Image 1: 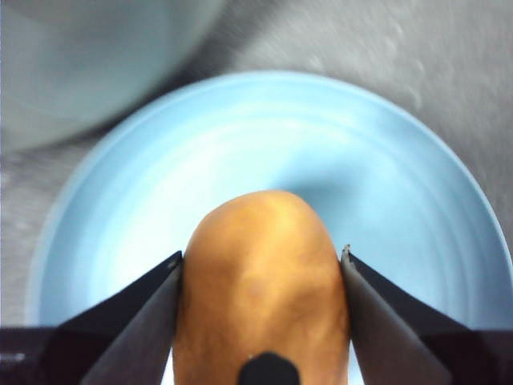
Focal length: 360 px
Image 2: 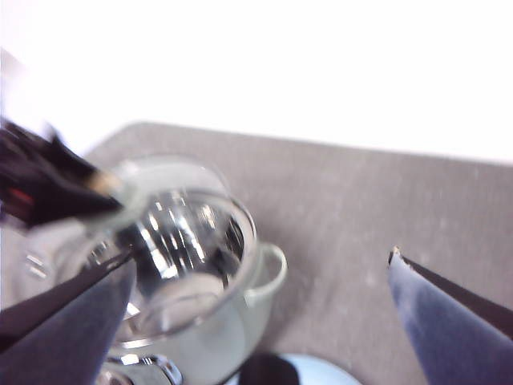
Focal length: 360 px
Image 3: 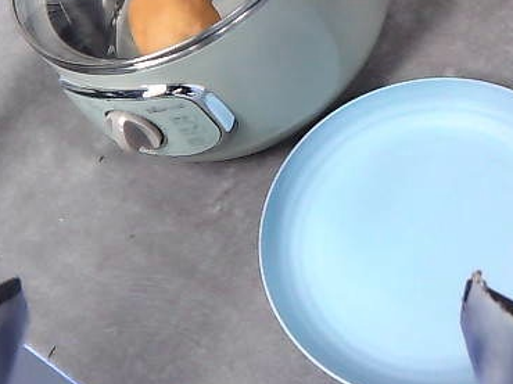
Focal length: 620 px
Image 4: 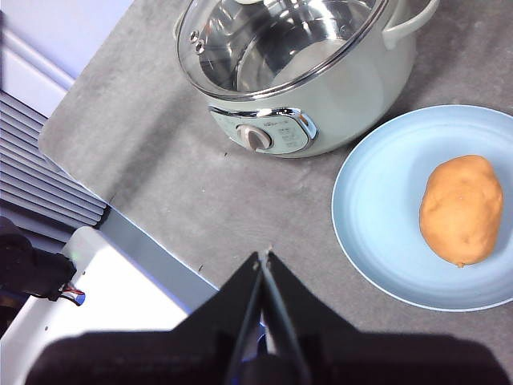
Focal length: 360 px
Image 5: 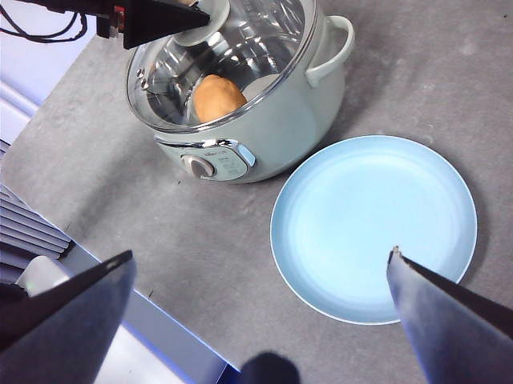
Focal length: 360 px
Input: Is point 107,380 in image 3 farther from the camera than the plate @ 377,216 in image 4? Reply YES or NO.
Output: YES.
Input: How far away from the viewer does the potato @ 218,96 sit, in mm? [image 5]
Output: 413 mm.
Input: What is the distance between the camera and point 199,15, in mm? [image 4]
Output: 443 mm.
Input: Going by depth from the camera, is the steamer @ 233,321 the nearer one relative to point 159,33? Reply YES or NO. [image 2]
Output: YES.
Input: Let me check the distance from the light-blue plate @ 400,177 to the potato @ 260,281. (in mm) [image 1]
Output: 110 mm.
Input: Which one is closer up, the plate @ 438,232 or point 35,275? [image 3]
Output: The plate @ 438,232.
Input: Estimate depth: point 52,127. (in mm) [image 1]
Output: 161 mm.
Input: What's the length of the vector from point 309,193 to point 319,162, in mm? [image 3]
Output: 22 mm.
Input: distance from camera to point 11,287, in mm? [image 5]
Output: 567 mm.
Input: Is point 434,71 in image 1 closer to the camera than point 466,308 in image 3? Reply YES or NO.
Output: NO.
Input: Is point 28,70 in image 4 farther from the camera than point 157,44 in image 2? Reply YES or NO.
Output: YES.
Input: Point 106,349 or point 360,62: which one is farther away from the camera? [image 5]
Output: Point 360,62.
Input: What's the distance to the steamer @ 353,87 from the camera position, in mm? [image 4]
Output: 342 mm.
